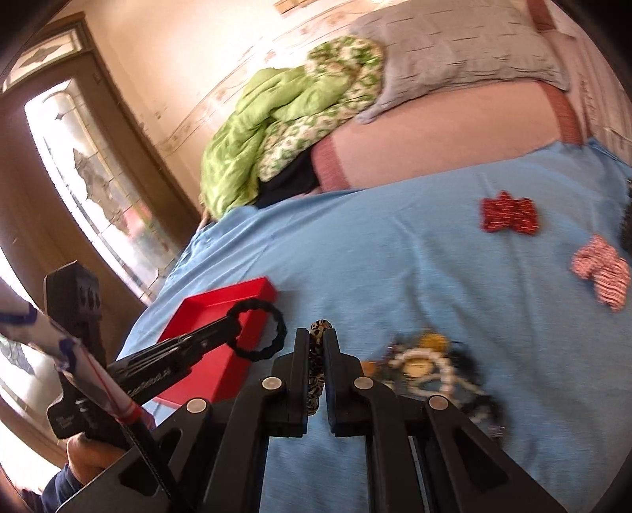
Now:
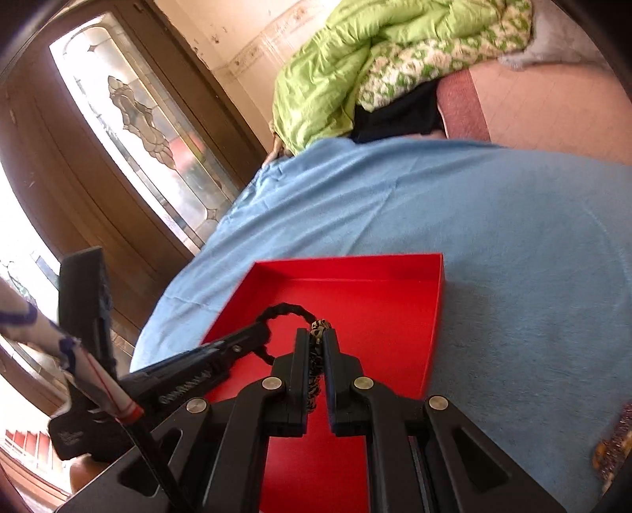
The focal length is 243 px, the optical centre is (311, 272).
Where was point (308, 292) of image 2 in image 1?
[212, 311]
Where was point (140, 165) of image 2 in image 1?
[101, 232]
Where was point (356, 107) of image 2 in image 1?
[258, 179]
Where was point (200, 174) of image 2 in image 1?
[150, 239]
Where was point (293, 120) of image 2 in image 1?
[213, 194]
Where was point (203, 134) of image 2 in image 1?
[150, 204]
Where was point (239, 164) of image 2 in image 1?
[180, 229]
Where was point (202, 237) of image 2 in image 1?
[154, 292]
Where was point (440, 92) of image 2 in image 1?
[313, 157]
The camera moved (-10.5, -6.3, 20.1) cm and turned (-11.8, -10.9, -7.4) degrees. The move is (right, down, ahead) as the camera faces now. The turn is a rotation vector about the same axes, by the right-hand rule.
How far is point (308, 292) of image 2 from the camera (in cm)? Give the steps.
In image 1: (212, 311)
Lens distortion: too large to triangulate
Depth by eye ≈ 28.1 cm
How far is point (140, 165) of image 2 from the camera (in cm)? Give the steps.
In image 1: (101, 232)
Lens distortion: too large to triangulate
Depth by eye ≈ 70.4 cm
